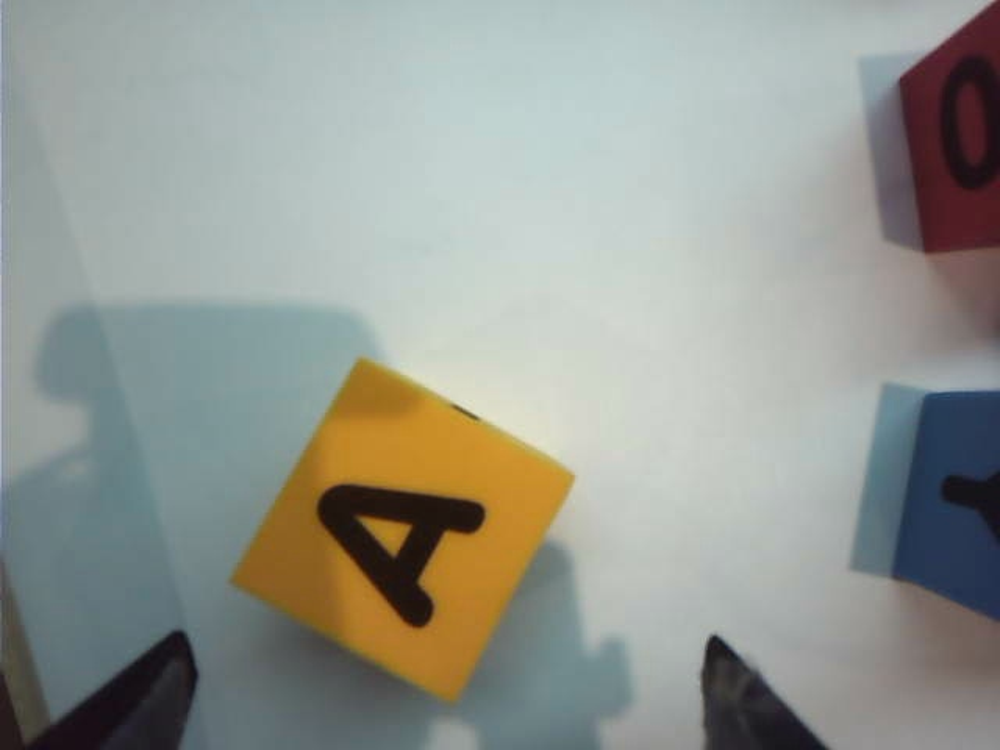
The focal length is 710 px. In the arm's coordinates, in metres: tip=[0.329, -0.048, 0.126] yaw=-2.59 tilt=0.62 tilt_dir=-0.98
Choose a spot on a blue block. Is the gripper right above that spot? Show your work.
Blue block: pixel (949, 532)
Spot straight below the gripper: (468, 600)
Gap right in the picture ~ 0.112 m
Gap up in the picture ~ 0.014 m
Picture right, in the arm's axes = (cos(yaw), sin(yaw)) = (cos(-2.59), sin(-2.59)) = (-0.852, -0.524)
Picture up, in the arm's axes = (-sin(yaw), cos(yaw)) = (0.524, -0.852)
Move = gap right * picture right + gap up * picture up = 0.112 * (-0.852, -0.524) + 0.014 * (0.524, -0.852) = (-0.088, -0.071) m
Target = tip + move = (0.329, -0.048) + (-0.088, -0.071) = (0.241, -0.119) m
Distance to move = sqrt((-0.088)**2 + (-0.071)**2) = 0.113 m
Lined up (within 0.02 m)? 0.113 >= 0.02, so no
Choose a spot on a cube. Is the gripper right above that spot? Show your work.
Cube: pixel (397, 539)
Spot straight below the gripper: (468, 600)
Gap right in the picture ~ -0.013 m
Gap up in the picture ~ 0.011 m
Picture right, in the arm's axes = (cos(yaw), sin(yaw)) = (cos(-2.59), sin(-2.59)) = (-0.852, -0.524)
Picture up, in the arm's axes = (-sin(yaw), cos(yaw)) = (0.524, -0.852)
Move = gap right * picture right + gap up * picture up = -0.013 * (-0.852, -0.524) + 0.011 * (0.524, -0.852) = (0.017, -0.003) m
Target = tip + move = (0.329, -0.048) + (0.017, -0.003) = (0.346, -0.051) m
Distance to move = sqrt(0.017**2 + (-0.003)**2) = 0.017 m
Lined up (within 0.02 m)? 0.017 < 0.02, so yes
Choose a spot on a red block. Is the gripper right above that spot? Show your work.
Red block: pixel (949, 89)
Spot straight below the gripper: (468, 600)
Gap right in the picture ~ 0.112 m
Gap up in the picture ~ 0.120 m
Picture right, in the arm's axes = (cos(yaw), sin(yaw)) = (cos(-2.59), sin(-2.59)) = (-0.852, -0.524)
Picture up, in the arm's axes = (-sin(yaw), cos(yaw)) = (0.524, -0.852)
Move = gap right * picture right + gap up * picture up = 0.112 * (-0.852, -0.524) + 0.120 * (0.524, -0.852) = (-0.033, -0.161) m
Target = tip + move = (0.329, -0.048) + (-0.033, -0.161) = (0.296, -0.209) m
Distance to move = sqrt((-0.033)**2 + (-0.161)**2) = 0.164 m
Lined up (within 0.02 m)? 0.164 >= 0.02, so no
